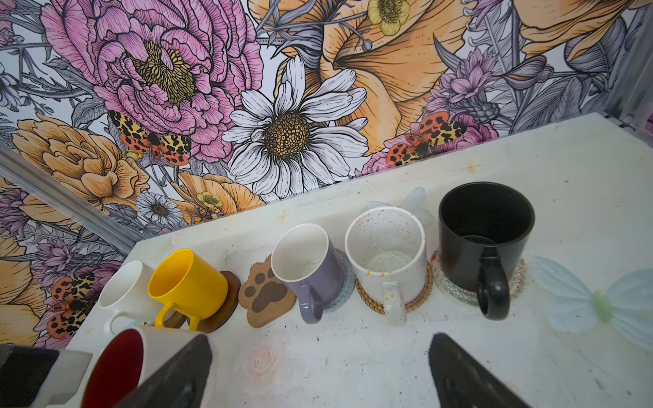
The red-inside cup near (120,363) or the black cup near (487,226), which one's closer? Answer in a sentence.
That would be the red-inside cup.
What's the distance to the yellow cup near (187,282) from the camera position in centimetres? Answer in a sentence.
I'd estimate 34.6 centimeters.
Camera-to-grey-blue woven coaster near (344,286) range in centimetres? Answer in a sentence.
It's about 35.1 centimeters away.
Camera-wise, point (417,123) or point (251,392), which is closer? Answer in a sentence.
The closer one is point (251,392).
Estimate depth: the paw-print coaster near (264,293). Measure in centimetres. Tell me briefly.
Close to 40.0 centimeters.
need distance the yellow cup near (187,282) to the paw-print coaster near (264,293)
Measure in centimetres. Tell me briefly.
Roughly 12.2 centimeters.
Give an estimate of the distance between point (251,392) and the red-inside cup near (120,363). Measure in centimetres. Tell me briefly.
About 16.2 centimeters apart.
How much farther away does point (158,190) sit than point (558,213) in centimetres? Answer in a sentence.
It's 29.7 centimeters deeper.
